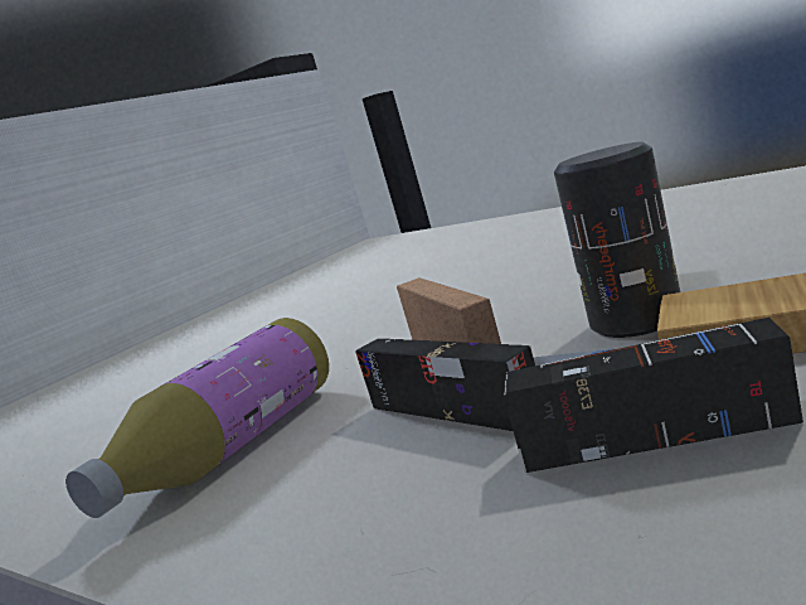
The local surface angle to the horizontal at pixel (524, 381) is 0 degrees.
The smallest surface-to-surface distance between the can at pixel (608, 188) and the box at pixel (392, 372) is 4.2 in.
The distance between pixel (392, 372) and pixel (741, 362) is 8.5 in.
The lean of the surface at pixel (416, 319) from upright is 0 degrees.
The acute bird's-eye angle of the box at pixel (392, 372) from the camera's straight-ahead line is 39 degrees.
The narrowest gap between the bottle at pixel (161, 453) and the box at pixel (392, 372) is 2.2 in.
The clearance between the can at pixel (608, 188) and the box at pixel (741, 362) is 4.9 in.
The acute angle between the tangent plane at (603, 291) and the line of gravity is 0 degrees.
